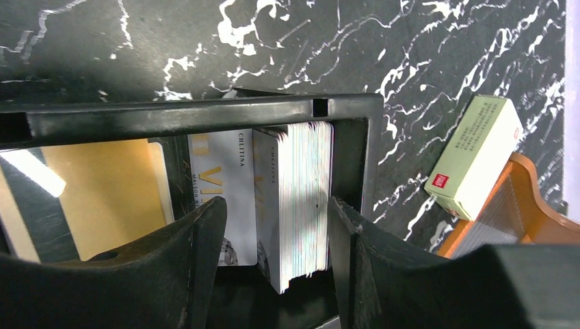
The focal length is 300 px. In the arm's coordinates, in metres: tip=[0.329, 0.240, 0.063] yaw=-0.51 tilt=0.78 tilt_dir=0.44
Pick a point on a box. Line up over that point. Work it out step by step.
Box: at (482, 144)
Going straight down, the gripper lands at: (274, 202)
Gap right in the picture ≈ 0.227 m
Gap up in the picture ≈ 0.006 m
Picture right, in the arm's axes = (cos(yaw), sin(yaw)) = (cos(-0.51), sin(-0.51)) = (0.873, -0.488)
Picture up, in the arm's axes = (-sin(yaw), cos(yaw)) = (0.488, 0.873)
Move = gap right · picture right + gap up · picture up = 0.227 · (0.873, -0.488) + 0.006 · (0.488, 0.873) = (0.201, -0.106) m
New position = tip + move = (0.329, 0.240) + (0.201, -0.106) = (0.530, 0.134) m
Length of the move = √(0.201² + (-0.106)²) = 0.227 m
Already lined up (within 0.02 m)? 0.227 ≥ 0.02, so no
